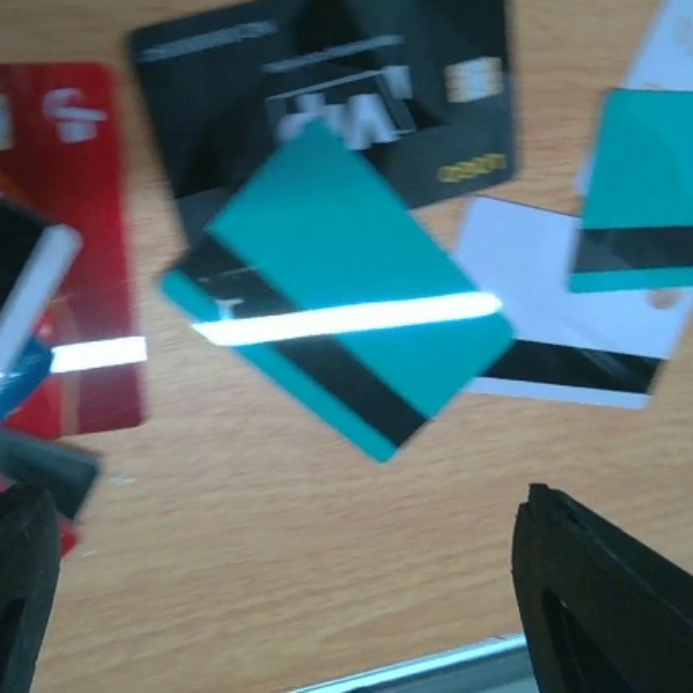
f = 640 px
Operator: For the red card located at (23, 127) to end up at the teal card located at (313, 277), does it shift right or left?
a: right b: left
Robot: a
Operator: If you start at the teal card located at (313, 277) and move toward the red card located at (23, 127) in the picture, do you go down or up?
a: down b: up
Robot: b
